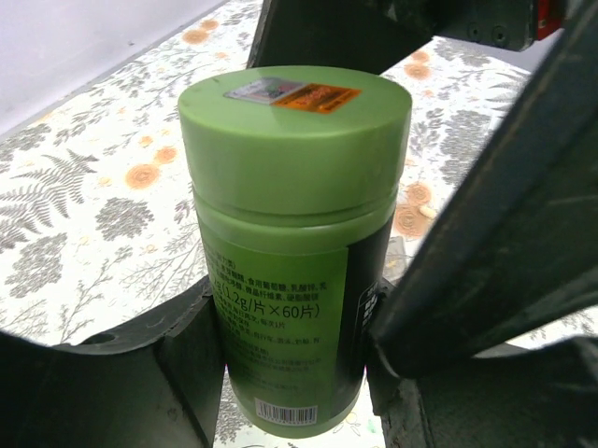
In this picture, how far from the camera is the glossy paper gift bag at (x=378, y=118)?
No glossy paper gift bag in view, so I can't say.
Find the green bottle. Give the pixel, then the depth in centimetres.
(x=290, y=234), 7.1 cm
